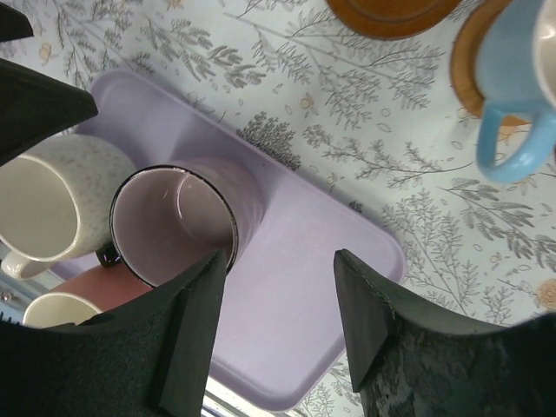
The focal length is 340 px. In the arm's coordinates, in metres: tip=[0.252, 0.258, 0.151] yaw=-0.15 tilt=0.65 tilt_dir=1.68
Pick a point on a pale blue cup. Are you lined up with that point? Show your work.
Pale blue cup: at (516, 58)
Going straight down, the gripper lands at: (313, 194)
Gap right in the picture ≈ 0.102 m
Gap up in the picture ≈ 0.086 m
Picture right, in the arm's axes = (cos(yaw), sin(yaw)) = (cos(-0.15), sin(-0.15)) = (0.989, -0.149)
Picture up, in the arm's axes = (-sin(yaw), cos(yaw)) = (0.149, 0.989)
Move = gap right × picture right + gap up × picture up = 0.102 × (0.989, -0.149) + 0.086 × (0.149, 0.989) = (0.114, 0.070) m
Goal = tip + move = (0.252, 0.258) + (0.114, 0.070) = (0.366, 0.328) m
Length of the move = √(0.114² + 0.070²) = 0.134 m
Lined up (within 0.02 m)? 0.134 ≥ 0.02, so no
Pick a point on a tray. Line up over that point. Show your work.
Tray: at (279, 334)
Going straight down, the gripper lands at: (313, 194)
Gap right in the picture ≈ -0.030 m
Gap up in the picture ≈ -0.137 m
Picture right, in the arm's axes = (cos(yaw), sin(yaw)) = (cos(-0.15), sin(-0.15)) = (0.989, -0.149)
Picture up, in the arm's axes = (-sin(yaw), cos(yaw)) = (0.149, 0.989)
Move = gap right × picture right + gap up × picture up = -0.030 × (0.989, -0.149) + (-0.137) × (0.149, 0.989) = (-0.050, -0.131) m
Goal = tip + move = (0.252, 0.258) + (-0.050, -0.131) = (0.202, 0.127) m
Length of the move = √((-0.050)² + (-0.131)²) = 0.140 m
Already lined up (within 0.02 m)? 0.140 ≥ 0.02, so no
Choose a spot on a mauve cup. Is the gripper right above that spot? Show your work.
Mauve cup: at (176, 212)
Going straight down, the gripper lands at: (313, 194)
Gap right in the picture ≈ -0.120 m
Gap up in the picture ≈ -0.018 m
Picture right, in the arm's axes = (cos(yaw), sin(yaw)) = (cos(-0.15), sin(-0.15)) = (0.989, -0.149)
Picture up, in the arm's axes = (-sin(yaw), cos(yaw)) = (0.149, 0.989)
Move = gap right × picture right + gap up × picture up = -0.120 × (0.989, -0.149) + (-0.018) × (0.149, 0.989) = (-0.121, 0.000) m
Goal = tip + move = (0.252, 0.258) + (-0.121, 0.000) = (0.131, 0.258) m
Length of the move = √((-0.121)² + 0.000²) = 0.121 m
Lined up (within 0.02 m)? 0.121 ≥ 0.02, so no
